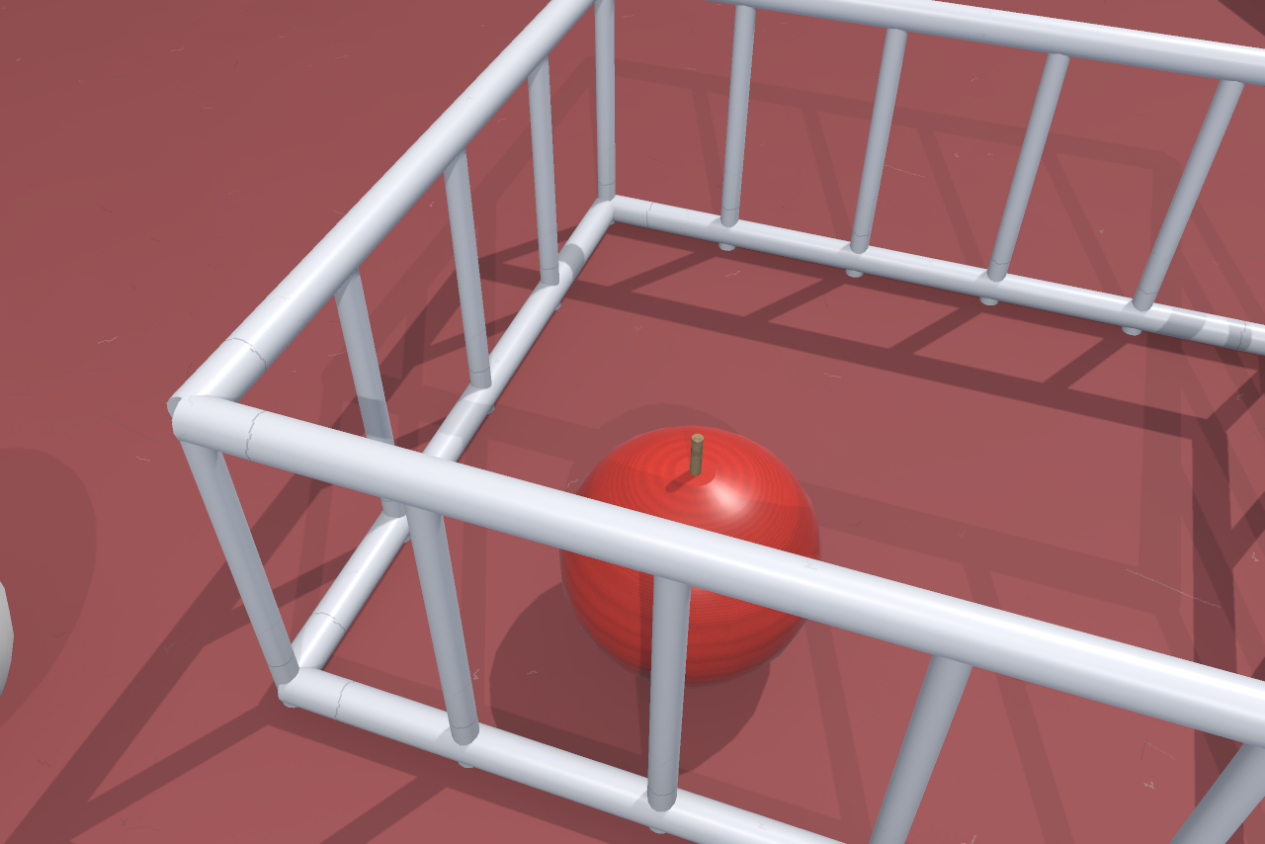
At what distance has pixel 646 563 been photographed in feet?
0.57

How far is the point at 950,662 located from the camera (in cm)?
16.7

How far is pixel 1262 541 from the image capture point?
0.976 ft

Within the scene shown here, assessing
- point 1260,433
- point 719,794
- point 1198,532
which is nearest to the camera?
point 719,794

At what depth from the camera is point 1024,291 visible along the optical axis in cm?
36.1

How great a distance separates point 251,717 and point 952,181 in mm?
311

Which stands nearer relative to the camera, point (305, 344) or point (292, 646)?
point (292, 646)

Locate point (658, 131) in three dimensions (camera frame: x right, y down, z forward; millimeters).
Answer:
(11, -117, 449)

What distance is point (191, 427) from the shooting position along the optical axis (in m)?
0.19

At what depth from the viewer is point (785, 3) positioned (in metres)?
0.32

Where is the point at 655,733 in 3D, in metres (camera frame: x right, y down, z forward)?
(0.004, 0.059, 0.211)

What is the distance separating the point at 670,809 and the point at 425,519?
87 mm

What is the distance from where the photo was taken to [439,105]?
1.521 feet

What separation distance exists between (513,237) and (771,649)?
0.675ft

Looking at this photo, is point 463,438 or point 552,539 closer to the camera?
point 552,539

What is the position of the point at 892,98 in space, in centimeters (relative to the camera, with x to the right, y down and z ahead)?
(7.8, -9.7, 33.4)

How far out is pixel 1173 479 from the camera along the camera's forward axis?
1.028 ft

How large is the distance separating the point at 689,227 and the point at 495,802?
0.705 ft

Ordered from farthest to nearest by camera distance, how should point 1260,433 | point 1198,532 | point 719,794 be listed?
point 1260,433, point 1198,532, point 719,794

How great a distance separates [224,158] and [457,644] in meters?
0.29

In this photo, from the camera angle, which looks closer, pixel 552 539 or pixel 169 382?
pixel 552 539

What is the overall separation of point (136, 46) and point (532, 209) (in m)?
0.23

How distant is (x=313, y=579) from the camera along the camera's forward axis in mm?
287
